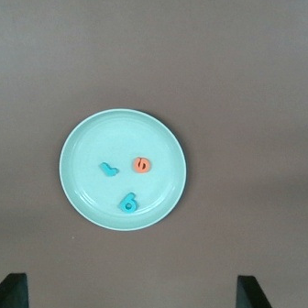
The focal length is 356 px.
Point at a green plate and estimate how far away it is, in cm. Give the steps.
Pixel: (83, 180)
Edge pixels: (58, 170), (186, 170)
Size in pixels = 186 − 58 = 128 px
Real size ≈ 20.0 cm
Distance from the camera = focal length × real size ÷ size in pixels = 356 × 20.0 ÷ 128 = 55.6 cm
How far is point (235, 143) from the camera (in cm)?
56.3
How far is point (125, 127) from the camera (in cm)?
55.7
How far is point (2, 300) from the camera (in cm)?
12.5
